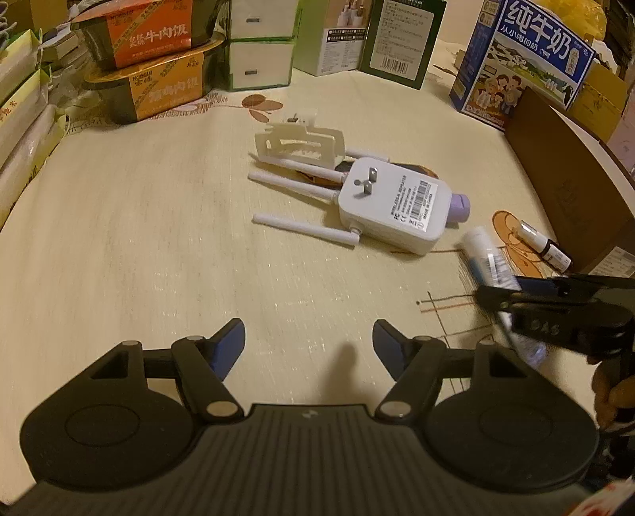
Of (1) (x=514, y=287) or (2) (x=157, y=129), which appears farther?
(2) (x=157, y=129)

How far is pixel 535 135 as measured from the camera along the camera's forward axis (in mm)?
353

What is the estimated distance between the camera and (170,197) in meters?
0.249

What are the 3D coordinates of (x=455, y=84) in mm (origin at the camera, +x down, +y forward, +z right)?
(-344, 485, 301)

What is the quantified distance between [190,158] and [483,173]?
0.371 metres

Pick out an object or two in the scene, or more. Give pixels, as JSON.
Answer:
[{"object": "brown cardboard box", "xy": [564, 179]}]

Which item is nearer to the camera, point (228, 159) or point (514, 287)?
point (514, 287)

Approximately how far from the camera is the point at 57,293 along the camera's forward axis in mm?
176

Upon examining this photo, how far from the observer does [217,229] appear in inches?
9.21

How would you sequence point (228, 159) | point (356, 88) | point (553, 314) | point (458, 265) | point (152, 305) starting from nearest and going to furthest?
point (553, 314) → point (152, 305) → point (458, 265) → point (228, 159) → point (356, 88)

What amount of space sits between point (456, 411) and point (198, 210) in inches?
9.47

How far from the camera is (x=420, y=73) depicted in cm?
46.9

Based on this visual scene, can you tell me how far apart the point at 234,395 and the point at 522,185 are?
1.483ft

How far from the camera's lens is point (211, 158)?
0.286 meters

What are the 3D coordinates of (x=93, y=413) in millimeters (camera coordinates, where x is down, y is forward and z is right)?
(38, 48, -50)

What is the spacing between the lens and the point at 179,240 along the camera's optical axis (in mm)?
223

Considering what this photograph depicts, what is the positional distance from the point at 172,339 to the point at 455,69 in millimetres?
964

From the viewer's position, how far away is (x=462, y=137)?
1.315 feet
